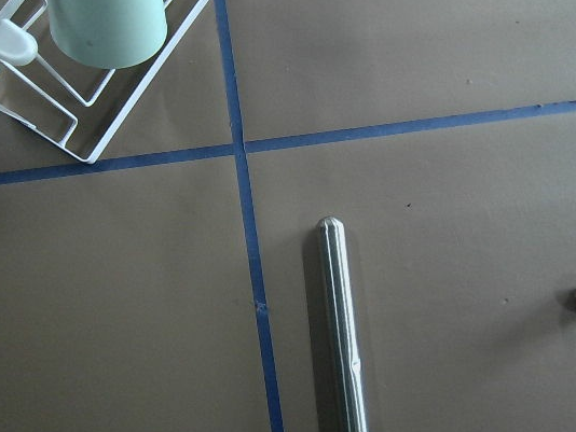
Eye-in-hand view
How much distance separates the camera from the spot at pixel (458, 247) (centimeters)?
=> 42.5
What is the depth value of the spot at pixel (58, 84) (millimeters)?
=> 408
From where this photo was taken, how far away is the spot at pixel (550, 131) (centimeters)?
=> 43.5
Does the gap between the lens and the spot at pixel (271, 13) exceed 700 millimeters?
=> no
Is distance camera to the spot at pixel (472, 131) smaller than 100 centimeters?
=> yes
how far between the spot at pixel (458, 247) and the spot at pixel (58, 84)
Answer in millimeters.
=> 359
